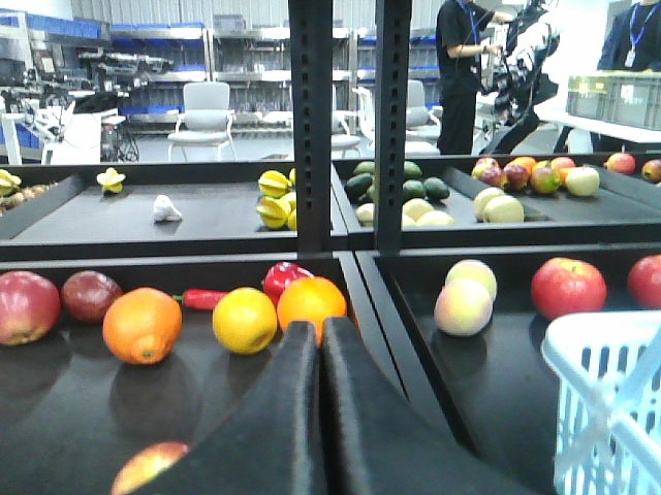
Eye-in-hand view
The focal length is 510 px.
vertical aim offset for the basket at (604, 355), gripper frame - Down by 20 cm.
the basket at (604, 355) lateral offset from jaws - Right by 25 cm.
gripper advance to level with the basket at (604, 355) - 27 cm.
